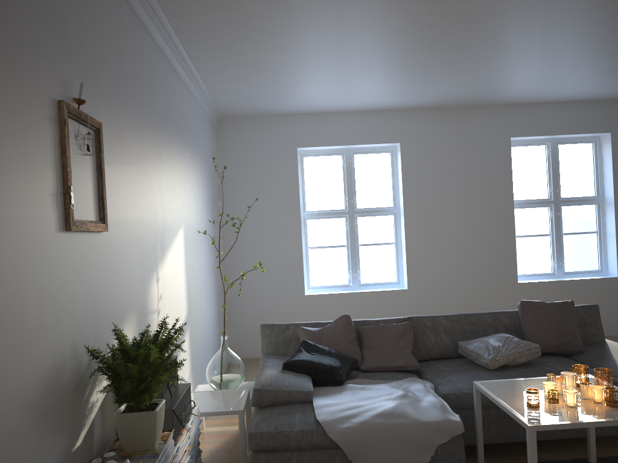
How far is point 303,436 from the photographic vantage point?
265 cm

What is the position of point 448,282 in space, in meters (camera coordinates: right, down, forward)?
(1.64, 0.50, 6.27)

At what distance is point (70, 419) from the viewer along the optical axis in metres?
1.87

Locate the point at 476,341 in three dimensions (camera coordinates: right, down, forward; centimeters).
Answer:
(116, 70, 370)

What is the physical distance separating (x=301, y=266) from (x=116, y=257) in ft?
12.6

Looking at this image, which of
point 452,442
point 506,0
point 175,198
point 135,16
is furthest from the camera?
point 175,198

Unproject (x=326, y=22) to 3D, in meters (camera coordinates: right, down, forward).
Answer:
(0.12, -1.44, 3.55)

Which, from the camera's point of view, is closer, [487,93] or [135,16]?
[135,16]

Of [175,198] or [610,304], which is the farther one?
[610,304]

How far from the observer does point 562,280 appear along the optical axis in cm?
633

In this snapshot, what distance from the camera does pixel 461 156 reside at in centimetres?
627

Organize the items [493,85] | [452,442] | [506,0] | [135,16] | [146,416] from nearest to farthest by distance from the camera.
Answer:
[146,416] → [452,442] → [135,16] → [506,0] → [493,85]

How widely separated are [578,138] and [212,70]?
181 inches

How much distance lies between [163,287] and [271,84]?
7.92 feet

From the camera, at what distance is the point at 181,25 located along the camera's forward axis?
347 centimetres

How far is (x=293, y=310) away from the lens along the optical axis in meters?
6.21

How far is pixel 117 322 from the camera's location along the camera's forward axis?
2.42 metres

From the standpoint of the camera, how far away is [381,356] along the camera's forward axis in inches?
147

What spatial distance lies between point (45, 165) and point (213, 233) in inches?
151

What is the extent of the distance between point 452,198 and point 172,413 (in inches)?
185

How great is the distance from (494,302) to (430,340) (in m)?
2.70

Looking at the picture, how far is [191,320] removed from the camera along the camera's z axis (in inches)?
163

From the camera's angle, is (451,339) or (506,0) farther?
(451,339)
